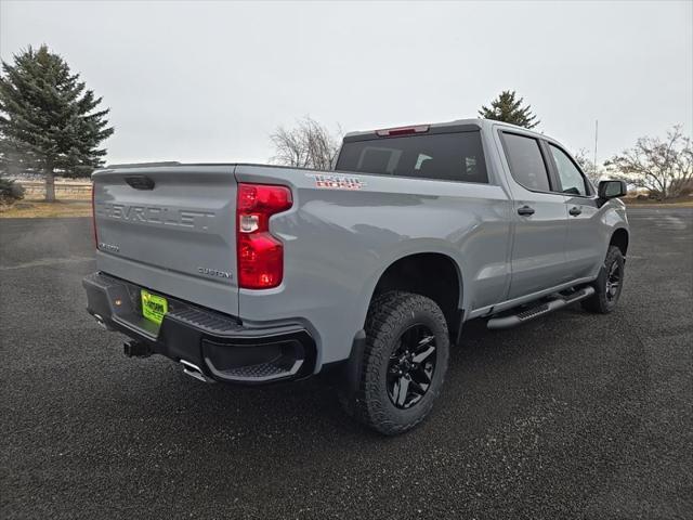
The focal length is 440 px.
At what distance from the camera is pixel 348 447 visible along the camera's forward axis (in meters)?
2.46

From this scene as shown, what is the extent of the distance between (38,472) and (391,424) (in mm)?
1795

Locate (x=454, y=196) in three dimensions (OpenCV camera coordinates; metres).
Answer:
(0.66, -0.39, 2.74)

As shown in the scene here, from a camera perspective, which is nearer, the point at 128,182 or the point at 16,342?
the point at 128,182

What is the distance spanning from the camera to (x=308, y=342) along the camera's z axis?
2.04 m

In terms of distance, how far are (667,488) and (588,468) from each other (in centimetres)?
33

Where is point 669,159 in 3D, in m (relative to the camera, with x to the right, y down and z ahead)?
(34.00, -10.53, 46.78)

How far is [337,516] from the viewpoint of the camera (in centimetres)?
196

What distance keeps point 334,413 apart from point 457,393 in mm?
904

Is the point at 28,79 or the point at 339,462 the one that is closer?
the point at 339,462

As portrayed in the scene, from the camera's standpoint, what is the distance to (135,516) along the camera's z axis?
1.93 metres

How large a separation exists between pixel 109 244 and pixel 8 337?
2.22m

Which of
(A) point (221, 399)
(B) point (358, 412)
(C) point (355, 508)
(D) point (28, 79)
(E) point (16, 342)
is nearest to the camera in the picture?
(C) point (355, 508)

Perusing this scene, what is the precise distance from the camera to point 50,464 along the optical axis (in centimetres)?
227

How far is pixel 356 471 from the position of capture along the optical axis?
2260 millimetres

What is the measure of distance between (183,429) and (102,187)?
1584mm

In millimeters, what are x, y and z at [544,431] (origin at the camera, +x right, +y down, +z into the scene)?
(1170, 1016, 2633)

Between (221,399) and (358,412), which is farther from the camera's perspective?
(221,399)

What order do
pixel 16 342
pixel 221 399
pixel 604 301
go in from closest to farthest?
pixel 221 399
pixel 16 342
pixel 604 301

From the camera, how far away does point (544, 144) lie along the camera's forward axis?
13.1 ft

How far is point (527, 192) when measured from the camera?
3.47 metres

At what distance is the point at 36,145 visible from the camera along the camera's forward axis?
76.0 ft

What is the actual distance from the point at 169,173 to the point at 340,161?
2.28 m
